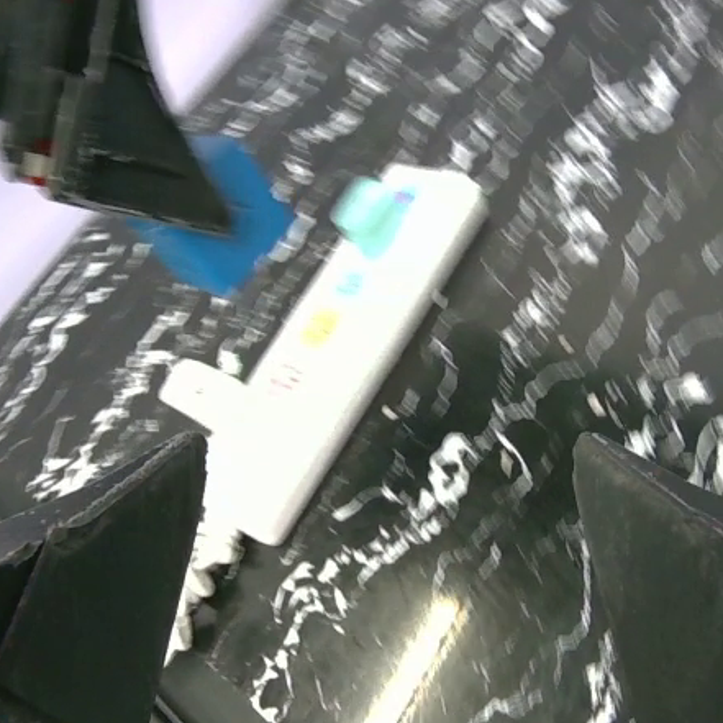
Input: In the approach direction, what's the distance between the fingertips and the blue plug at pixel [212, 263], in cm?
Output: 17.1 cm.
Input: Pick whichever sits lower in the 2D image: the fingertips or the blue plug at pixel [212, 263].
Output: The fingertips.
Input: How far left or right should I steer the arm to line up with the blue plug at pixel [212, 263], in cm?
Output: Left by 9.1 cm.
